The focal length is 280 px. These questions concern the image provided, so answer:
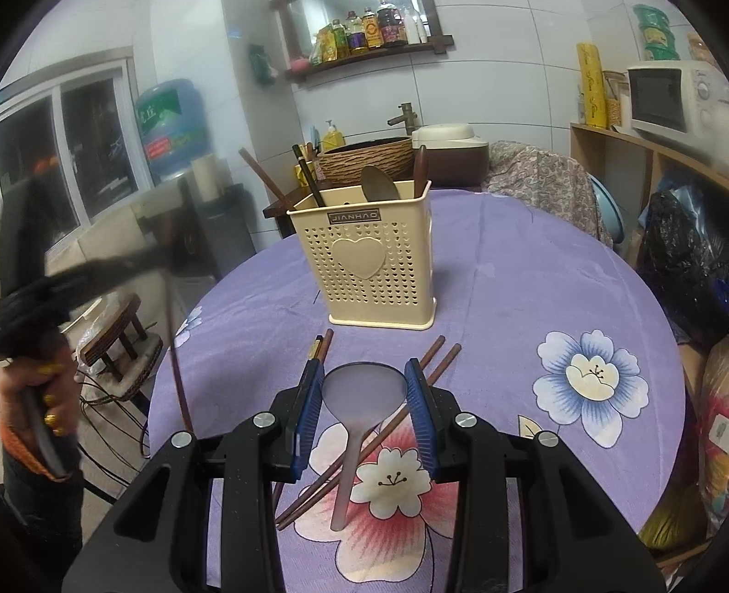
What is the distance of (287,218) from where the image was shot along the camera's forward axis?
1.07 metres

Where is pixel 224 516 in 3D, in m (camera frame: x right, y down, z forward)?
(-0.028, 0.045, 0.039)

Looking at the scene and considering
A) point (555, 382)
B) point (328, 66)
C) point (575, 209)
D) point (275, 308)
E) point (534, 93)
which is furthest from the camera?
point (328, 66)

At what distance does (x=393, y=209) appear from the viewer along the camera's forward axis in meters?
0.24

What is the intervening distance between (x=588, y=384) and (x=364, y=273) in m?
0.26

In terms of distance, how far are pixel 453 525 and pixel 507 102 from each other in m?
1.33

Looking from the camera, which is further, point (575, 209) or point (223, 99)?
point (223, 99)

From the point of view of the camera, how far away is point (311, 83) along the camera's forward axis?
104.0 centimetres

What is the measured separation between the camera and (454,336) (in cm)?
29.6

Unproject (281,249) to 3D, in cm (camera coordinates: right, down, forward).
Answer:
(-18.0, -10.3, 59.1)

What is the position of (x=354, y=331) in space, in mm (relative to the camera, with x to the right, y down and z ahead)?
(-12, 42, 337)

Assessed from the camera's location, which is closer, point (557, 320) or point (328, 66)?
point (557, 320)

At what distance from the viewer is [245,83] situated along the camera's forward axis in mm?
793

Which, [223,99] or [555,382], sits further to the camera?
[223,99]

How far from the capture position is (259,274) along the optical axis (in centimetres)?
51.2

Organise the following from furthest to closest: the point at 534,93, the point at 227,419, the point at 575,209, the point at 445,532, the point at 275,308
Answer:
1. the point at 534,93
2. the point at 575,209
3. the point at 275,308
4. the point at 227,419
5. the point at 445,532

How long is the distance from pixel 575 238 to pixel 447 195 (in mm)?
320

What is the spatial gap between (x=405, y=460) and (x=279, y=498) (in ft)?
0.36

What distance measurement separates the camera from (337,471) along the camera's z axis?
202 millimetres

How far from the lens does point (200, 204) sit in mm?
860

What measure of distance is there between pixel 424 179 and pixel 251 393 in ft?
0.97

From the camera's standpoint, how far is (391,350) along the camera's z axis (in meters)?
0.30

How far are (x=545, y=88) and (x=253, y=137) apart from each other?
1233mm
